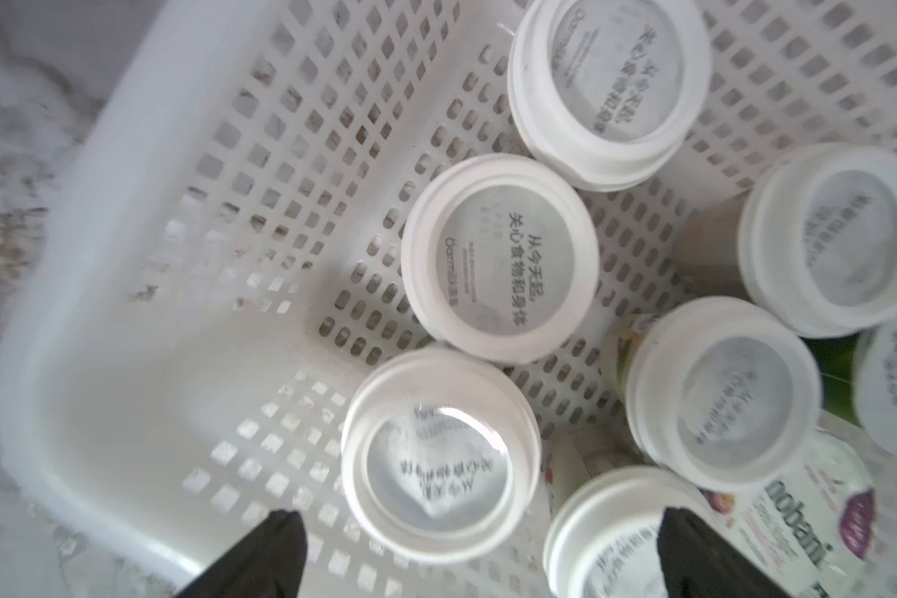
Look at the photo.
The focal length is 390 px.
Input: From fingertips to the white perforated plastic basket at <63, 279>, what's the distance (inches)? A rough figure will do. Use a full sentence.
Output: Distance from the claw tips to the white perforated plastic basket at <63, 279> is estimated at 5 in.
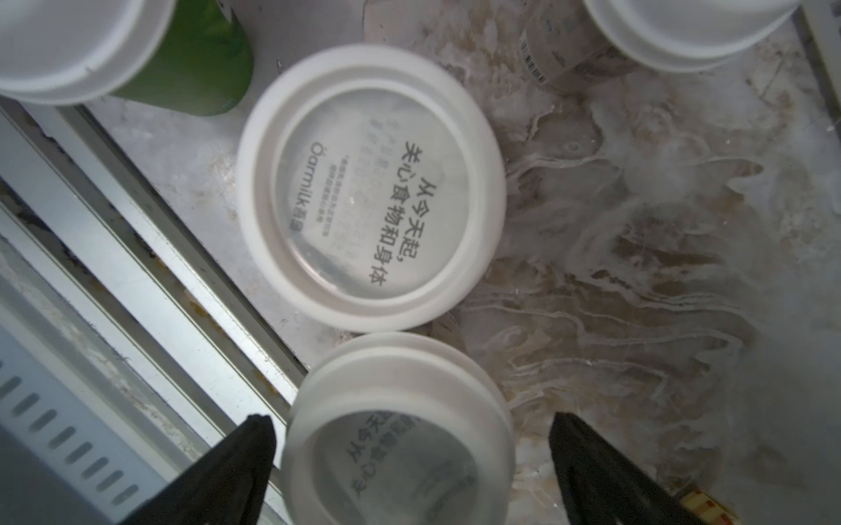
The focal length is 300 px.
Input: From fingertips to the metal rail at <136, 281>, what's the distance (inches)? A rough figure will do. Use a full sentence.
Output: Distance from the claw tips to the metal rail at <136, 281> is estimated at 6 in.
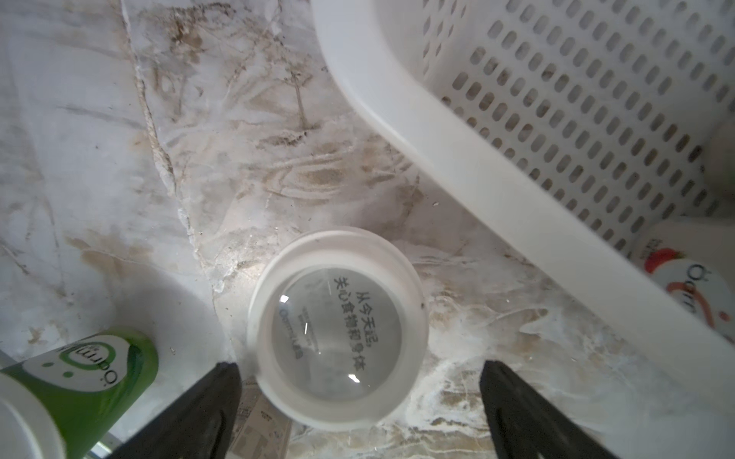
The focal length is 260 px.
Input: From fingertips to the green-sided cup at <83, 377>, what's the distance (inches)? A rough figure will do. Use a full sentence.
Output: Distance from the claw tips to the green-sided cup at <83, 377> is estimated at 6 in.
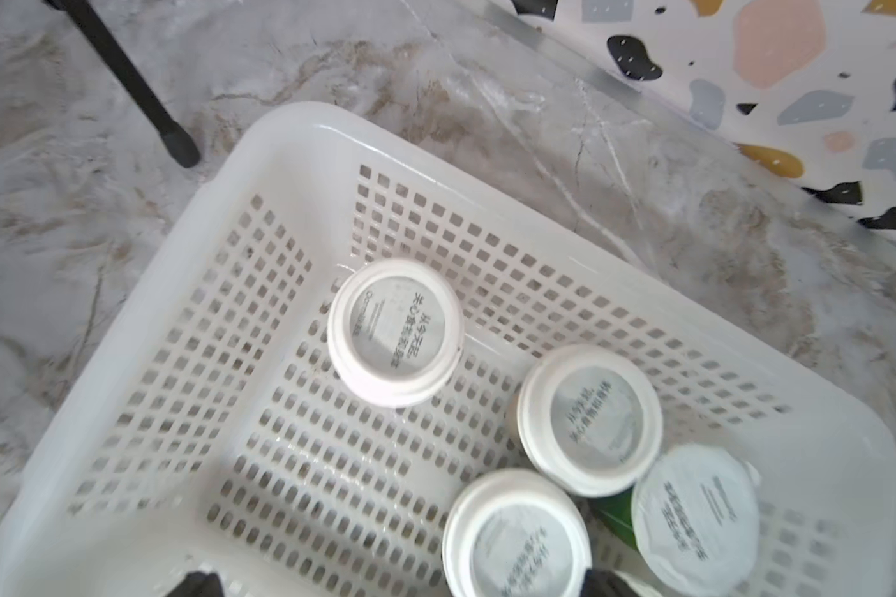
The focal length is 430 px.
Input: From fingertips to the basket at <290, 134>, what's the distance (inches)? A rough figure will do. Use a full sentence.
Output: Distance from the claw tips to the basket at <290, 134> is estimated at 7 in.
